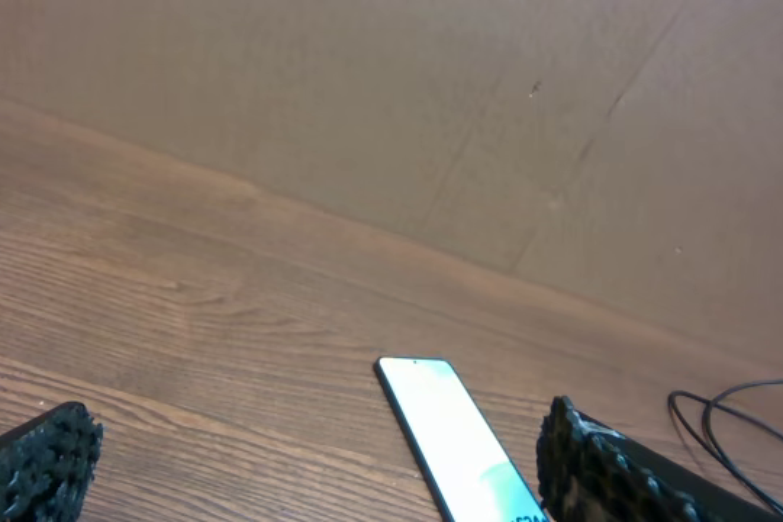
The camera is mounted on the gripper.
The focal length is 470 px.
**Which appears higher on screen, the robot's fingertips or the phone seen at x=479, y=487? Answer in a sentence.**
The robot's fingertips are higher in the image.

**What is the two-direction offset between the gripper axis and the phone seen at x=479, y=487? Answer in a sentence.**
Go 10.3 cm right and 19.9 cm down.

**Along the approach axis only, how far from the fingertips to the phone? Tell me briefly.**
14.3 cm ahead.

